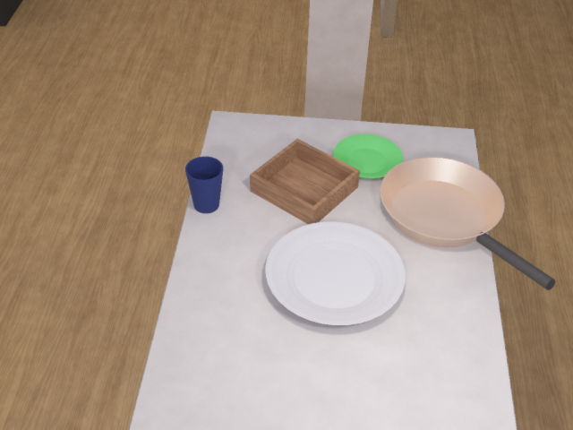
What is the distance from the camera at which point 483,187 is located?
5.200 ft

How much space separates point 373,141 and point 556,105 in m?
1.859

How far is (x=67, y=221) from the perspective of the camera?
271.9 cm

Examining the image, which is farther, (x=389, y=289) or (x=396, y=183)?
(x=396, y=183)

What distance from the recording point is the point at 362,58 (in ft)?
8.695

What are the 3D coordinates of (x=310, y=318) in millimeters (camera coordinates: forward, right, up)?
(1336, 40, -175)

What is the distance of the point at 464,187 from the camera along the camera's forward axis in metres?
1.615

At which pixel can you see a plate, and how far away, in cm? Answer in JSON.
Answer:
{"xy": [369, 154], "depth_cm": 168.8}

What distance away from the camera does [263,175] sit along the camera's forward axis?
1.598 meters

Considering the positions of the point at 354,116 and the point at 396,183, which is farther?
the point at 354,116

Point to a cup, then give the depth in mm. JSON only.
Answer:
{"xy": [205, 189], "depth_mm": 1495}

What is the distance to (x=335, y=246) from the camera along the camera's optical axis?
4.871 feet

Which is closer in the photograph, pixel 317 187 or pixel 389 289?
pixel 389 289

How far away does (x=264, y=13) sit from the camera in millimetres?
3778

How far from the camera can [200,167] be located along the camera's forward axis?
1539mm

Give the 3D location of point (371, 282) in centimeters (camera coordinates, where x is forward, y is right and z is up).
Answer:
(142.3, 15.2, -12.2)

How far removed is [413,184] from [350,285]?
314 mm

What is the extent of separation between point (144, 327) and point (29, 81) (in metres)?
1.451

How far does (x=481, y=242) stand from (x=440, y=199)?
162mm
